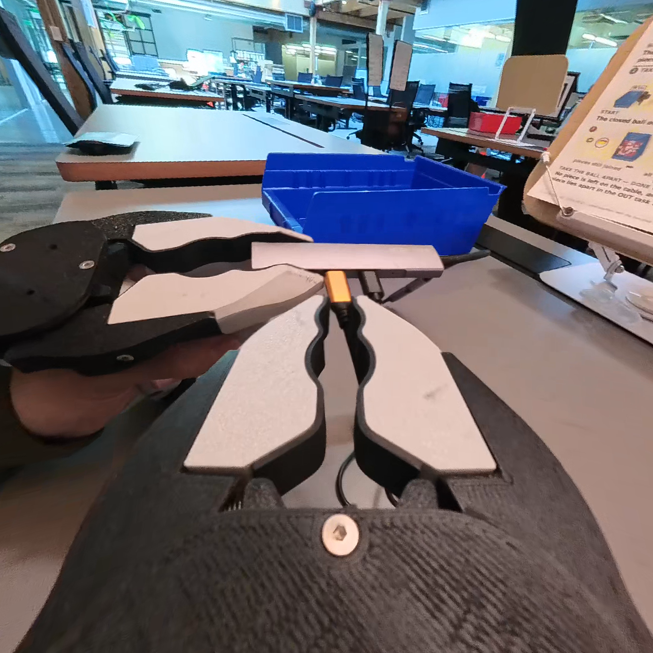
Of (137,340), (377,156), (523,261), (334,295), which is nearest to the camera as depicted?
(137,340)

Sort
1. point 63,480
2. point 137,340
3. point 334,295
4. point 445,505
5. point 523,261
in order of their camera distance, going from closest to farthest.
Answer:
point 445,505 → point 137,340 → point 334,295 → point 63,480 → point 523,261

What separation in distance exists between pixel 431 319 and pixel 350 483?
0.653 feet

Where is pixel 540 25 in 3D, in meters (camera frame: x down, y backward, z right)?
(-1.393, -1.343, 0.995)

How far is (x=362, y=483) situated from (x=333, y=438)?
0.035 metres

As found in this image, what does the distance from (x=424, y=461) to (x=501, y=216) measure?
8.606ft

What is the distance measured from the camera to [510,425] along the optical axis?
0.234 feet

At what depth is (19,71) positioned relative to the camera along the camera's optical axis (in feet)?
15.695

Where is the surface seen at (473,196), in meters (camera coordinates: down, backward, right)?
(-0.172, -0.393, 0.197)

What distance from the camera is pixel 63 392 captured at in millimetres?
154

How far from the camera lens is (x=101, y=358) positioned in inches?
4.80

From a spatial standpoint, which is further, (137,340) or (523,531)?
(137,340)

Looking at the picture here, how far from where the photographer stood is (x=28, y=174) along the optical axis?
3048 millimetres

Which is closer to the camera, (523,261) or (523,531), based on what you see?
(523,531)

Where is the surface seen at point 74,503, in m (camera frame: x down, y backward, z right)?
(0.096, -0.178, -0.136)

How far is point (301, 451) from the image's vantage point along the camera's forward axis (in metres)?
0.071

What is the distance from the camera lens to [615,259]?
0.402 meters

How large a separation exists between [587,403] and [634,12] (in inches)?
316.22

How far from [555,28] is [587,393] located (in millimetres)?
1927

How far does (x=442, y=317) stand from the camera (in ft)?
1.097

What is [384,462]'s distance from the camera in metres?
0.071

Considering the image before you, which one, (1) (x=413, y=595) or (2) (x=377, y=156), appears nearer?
(1) (x=413, y=595)
